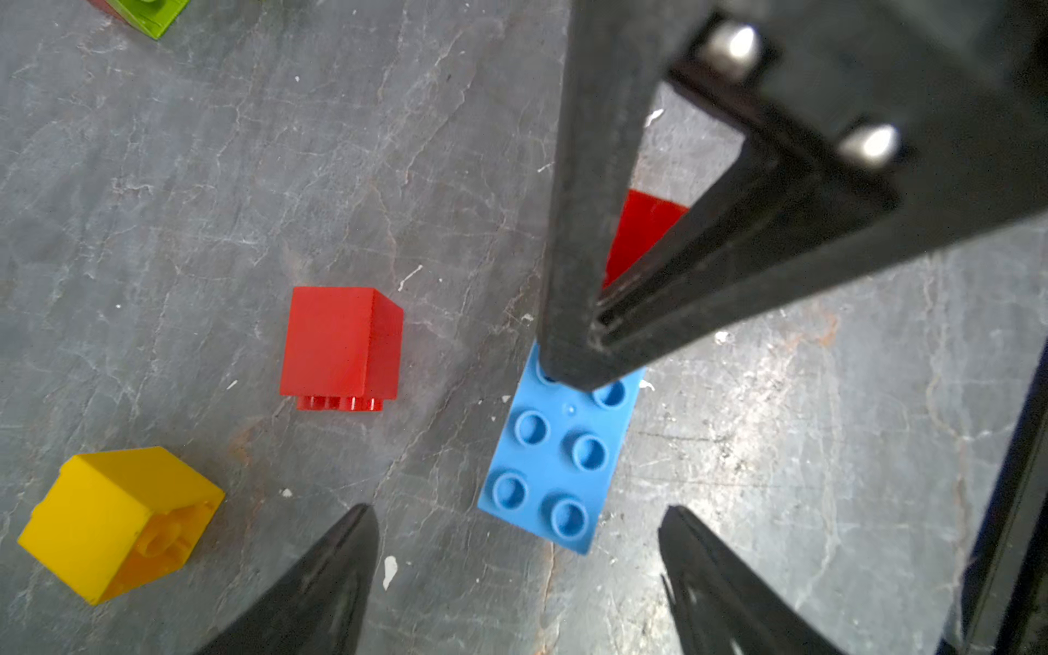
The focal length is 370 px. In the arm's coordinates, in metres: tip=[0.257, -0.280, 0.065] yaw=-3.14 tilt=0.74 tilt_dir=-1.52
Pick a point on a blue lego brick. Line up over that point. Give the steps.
Blue lego brick: at (558, 453)
Going straight down, the gripper lands at: (521, 537)
Error right in the image ≈ 0.010 m
Error up in the image ≈ 0.020 m
Image right, in the arm's axes = (cos(yaw), sin(yaw)) = (cos(-3.14), sin(-3.14)) = (-1.000, -0.002)
Image up, in the arm's axes = (-sin(yaw), cos(yaw)) = (0.002, -1.000)
Move = error right · image right + error up · image up = 0.010 · (-1.000, -0.002) + 0.020 · (0.002, -1.000) = (-0.010, -0.020) m
Goal = tip + move = (0.257, -0.280) + (-0.010, -0.020) = (0.247, -0.300) m
Distance to move = √((-0.010)² + (-0.020)²) = 0.022 m
Already lined up (within 0.02 m)? 0.022 ≥ 0.02, so no
